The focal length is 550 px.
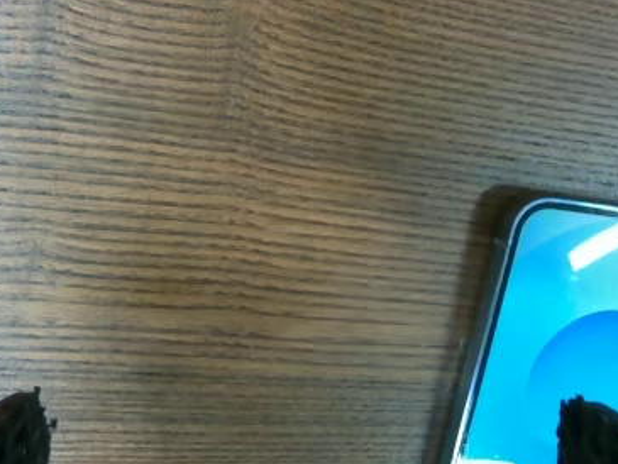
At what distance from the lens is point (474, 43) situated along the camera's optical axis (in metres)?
0.12

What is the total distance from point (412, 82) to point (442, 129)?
0.043 ft

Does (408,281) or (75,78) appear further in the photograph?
(408,281)

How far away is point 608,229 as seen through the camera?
0.13 metres

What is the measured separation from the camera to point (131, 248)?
0.12 m

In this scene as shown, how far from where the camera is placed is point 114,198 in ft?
0.38

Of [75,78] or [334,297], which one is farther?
[334,297]

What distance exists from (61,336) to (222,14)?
0.255 ft

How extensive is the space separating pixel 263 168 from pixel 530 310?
74mm

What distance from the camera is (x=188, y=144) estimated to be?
0.12 metres

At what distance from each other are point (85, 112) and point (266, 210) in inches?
1.68

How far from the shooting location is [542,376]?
0.14 metres

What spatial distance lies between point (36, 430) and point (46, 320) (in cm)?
3.3

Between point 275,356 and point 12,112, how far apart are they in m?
0.08

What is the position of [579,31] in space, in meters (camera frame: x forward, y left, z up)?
(0.127, -0.064, 0.047)

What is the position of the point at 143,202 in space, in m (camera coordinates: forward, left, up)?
(0.118, 0.036, 0.006)

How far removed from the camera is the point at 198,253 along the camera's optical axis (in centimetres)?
12.3

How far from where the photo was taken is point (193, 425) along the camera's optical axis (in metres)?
0.13

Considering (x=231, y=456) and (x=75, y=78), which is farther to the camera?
(x=231, y=456)

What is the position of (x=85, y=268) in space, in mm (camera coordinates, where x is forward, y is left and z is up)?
(120, 48, -8)

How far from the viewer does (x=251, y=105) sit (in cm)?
11.8
